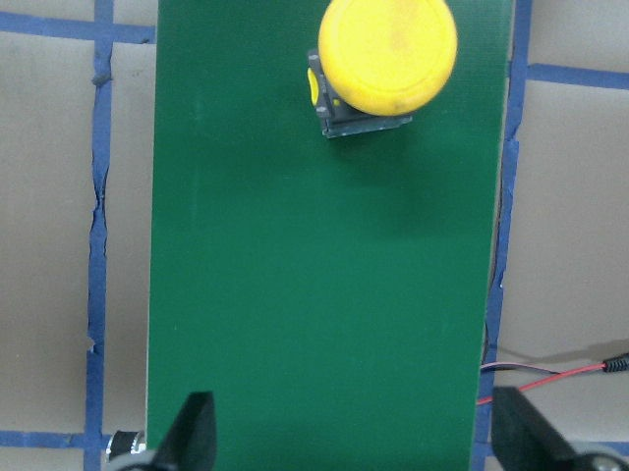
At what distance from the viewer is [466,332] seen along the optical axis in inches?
8.06

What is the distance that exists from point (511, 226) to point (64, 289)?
265 mm

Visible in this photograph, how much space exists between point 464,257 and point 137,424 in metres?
0.213

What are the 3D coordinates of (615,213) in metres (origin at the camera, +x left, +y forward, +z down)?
(-0.184, 0.280, -0.014)

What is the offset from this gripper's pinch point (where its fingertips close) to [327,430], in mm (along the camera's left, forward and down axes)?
(7, 46, 30)

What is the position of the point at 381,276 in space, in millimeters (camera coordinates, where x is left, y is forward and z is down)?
(-29, 201, 18)

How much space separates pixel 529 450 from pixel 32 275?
10.27 inches

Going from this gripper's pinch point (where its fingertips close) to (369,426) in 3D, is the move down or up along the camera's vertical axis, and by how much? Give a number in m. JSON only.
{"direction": "down", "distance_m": 0.029}

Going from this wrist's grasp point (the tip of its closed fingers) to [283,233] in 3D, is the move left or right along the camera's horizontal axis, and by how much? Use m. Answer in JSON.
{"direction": "left", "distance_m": 0.026}

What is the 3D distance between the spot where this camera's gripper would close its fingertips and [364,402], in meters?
0.051

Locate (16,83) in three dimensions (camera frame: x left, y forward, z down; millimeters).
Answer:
(165, 250, -84)

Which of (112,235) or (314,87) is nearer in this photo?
(314,87)

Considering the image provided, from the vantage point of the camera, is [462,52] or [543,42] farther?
[543,42]

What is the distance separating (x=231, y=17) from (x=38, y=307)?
0.196 metres

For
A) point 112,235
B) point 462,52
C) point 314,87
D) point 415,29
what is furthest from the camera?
point 112,235

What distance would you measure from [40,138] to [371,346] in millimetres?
212

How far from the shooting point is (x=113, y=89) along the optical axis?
0.254m

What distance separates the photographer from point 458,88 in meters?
0.195

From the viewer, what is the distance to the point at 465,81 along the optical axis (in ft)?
0.640

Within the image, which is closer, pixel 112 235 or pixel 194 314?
pixel 194 314

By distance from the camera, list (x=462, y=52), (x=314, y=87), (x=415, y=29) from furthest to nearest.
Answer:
1. (x=462, y=52)
2. (x=314, y=87)
3. (x=415, y=29)

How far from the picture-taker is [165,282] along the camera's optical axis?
7.63 inches

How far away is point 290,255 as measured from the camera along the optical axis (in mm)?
197

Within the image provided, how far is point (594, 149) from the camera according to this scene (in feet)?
0.904

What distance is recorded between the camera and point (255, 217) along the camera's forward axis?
0.638 ft

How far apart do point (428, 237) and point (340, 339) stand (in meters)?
0.059

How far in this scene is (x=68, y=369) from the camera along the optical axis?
0.873ft
